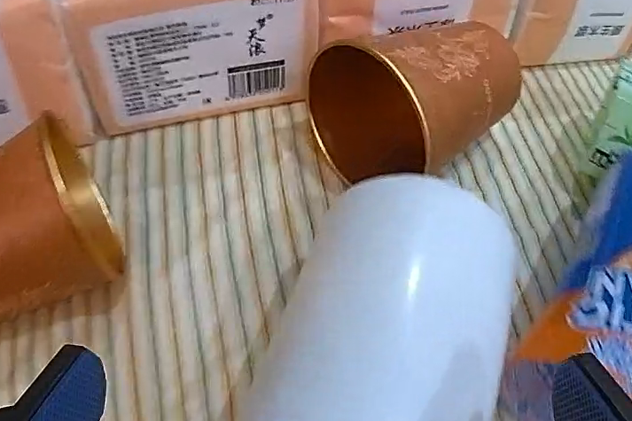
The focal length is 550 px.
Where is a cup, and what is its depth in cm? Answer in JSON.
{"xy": [373, 392], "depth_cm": 12.8}
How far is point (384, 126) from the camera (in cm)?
25.7
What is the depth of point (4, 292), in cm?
17.0
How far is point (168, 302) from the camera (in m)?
0.21
